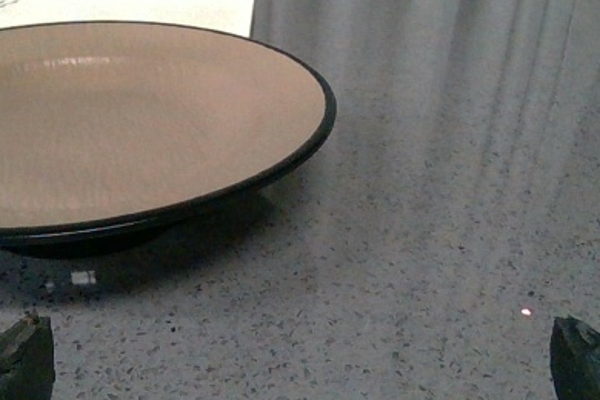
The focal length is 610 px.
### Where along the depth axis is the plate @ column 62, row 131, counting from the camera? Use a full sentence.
The photo places the plate @ column 62, row 131 at a depth of 0.298 m.

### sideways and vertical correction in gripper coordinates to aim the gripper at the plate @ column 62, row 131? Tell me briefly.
Go 0.095 m to the left and 0.052 m down.

